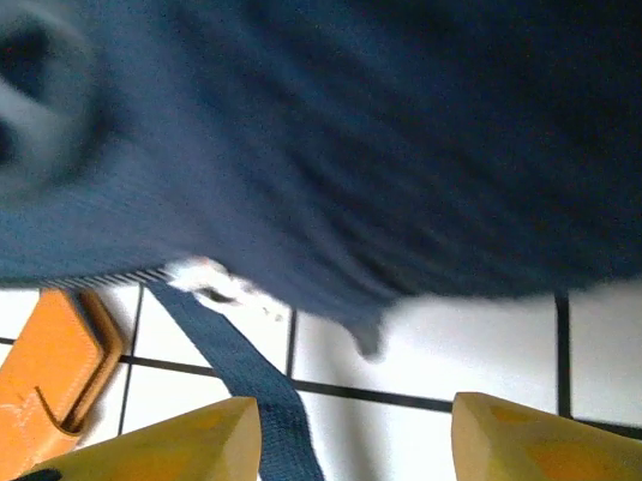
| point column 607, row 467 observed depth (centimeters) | 6.2 |
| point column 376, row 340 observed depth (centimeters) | 17.0 |
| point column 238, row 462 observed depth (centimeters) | 7.9 |
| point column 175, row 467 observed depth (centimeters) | 6.8 |
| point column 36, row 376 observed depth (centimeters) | 25.1 |
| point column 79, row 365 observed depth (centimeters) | 23.3 |
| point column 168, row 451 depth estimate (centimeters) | 7.1 |
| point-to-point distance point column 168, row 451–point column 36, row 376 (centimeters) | 22.3 |
